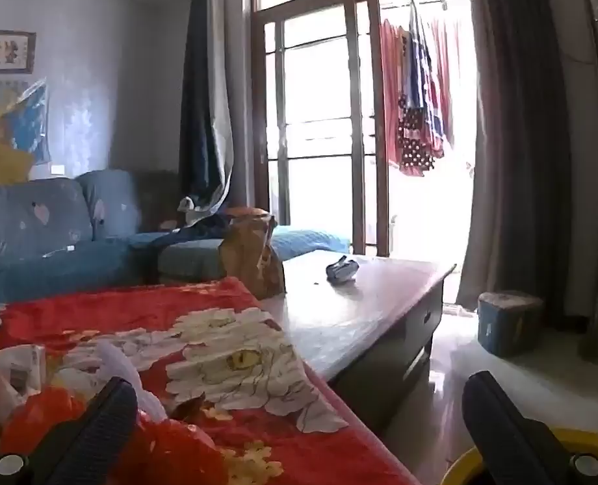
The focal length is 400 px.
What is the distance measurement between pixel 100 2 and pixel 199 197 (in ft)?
7.01

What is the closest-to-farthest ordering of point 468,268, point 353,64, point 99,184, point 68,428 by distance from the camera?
point 68,428 < point 468,268 < point 353,64 < point 99,184

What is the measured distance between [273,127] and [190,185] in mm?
766

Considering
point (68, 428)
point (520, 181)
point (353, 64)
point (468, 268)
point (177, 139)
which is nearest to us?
point (68, 428)

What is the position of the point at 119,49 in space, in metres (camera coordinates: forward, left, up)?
(3.069, 1.600, 1.785)

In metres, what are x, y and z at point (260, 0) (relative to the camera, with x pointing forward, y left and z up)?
(2.908, 0.314, 2.033)

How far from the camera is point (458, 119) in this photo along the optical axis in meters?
2.67

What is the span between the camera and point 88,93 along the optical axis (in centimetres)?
289.6

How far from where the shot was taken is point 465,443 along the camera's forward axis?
3.465ft

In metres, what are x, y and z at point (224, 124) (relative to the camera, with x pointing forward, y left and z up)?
(2.888, 0.553, 0.893)

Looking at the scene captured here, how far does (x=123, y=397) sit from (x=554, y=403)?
156.1 centimetres

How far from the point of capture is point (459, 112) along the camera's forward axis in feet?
8.69

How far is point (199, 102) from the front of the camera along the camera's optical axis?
284.7cm

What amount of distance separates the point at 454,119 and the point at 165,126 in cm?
243.6

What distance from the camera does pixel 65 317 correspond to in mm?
598

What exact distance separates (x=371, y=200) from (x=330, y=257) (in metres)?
0.97

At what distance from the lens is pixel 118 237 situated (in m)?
2.59

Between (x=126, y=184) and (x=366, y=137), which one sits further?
(x=126, y=184)

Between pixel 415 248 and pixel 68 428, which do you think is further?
pixel 415 248

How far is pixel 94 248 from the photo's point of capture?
7.302ft

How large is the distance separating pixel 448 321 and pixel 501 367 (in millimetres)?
590

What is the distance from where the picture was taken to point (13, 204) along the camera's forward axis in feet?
7.21

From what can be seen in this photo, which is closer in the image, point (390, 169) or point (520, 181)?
point (520, 181)
